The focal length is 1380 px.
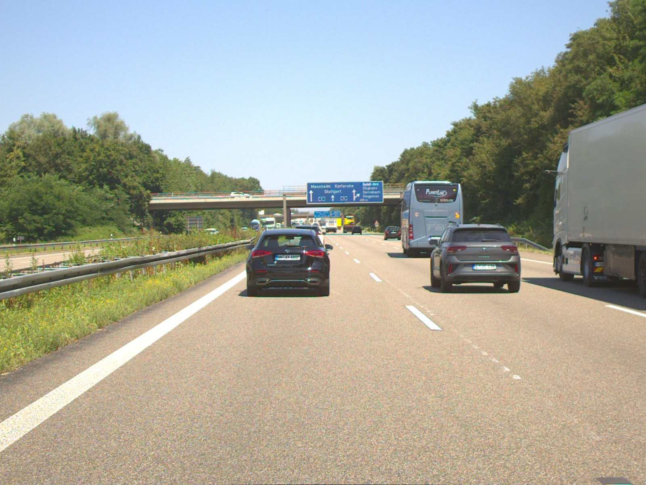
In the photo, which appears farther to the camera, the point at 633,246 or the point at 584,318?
the point at 633,246

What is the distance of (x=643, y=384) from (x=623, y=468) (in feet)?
15.3

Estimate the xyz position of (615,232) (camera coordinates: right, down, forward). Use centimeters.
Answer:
(679, -23, 3212)

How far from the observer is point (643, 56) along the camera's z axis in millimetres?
79335

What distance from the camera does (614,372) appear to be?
47.0 ft

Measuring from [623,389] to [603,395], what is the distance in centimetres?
54

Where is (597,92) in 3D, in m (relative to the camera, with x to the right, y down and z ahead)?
(15.52, -8.39, 78.03)

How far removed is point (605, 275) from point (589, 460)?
24806mm

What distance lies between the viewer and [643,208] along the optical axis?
1153 inches

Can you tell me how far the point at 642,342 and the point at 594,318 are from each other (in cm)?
444

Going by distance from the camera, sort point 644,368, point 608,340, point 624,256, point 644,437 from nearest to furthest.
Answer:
point 644,437, point 644,368, point 608,340, point 624,256

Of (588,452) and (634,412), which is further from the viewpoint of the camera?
(634,412)

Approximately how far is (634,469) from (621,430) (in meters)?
1.61

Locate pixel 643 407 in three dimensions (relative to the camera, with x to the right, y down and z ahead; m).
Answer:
(2.72, 1.39, 11.72)

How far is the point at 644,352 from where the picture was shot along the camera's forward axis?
16661mm

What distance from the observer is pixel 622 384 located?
1352cm

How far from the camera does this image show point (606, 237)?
33.1 metres

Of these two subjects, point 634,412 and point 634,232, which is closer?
point 634,412

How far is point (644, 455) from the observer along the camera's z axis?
365 inches

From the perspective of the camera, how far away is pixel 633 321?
2182 centimetres

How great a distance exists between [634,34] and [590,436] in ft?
236

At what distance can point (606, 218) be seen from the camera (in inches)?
1305

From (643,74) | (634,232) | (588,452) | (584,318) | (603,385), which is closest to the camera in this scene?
(588,452)
